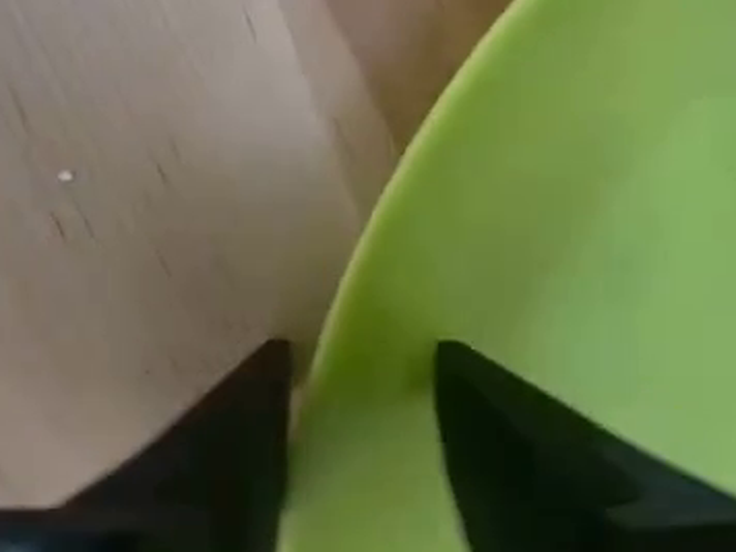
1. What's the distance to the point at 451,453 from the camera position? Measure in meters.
0.098 m
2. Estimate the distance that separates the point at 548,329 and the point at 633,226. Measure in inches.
0.8 in
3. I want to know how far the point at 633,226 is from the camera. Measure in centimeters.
10.2 cm
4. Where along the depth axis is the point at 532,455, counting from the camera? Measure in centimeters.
7.4 cm
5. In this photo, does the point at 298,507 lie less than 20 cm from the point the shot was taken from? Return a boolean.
true
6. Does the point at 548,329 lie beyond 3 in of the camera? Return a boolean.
true
